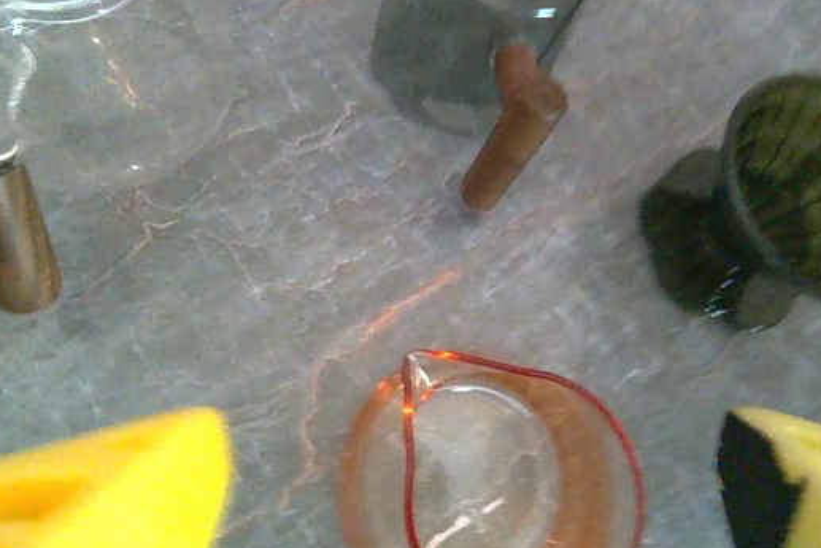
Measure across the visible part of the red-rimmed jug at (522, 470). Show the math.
Physical size ≈ 13.3 cm
Edge pixels: (340, 470), (640, 470)
Size in the image = 640 - 340 = 300 px
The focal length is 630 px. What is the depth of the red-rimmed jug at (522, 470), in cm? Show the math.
Distance from the camera = focal length · physical size / size in the image = 630 · 13.3 / 300 = 27.9 cm
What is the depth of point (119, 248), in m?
0.263
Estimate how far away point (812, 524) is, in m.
0.074
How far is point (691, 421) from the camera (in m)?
0.295
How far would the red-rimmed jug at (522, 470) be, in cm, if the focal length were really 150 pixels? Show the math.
Distance from the camera = focal length · physical size / size in the image = 150 · 13.3 / 300 = 6.7 cm
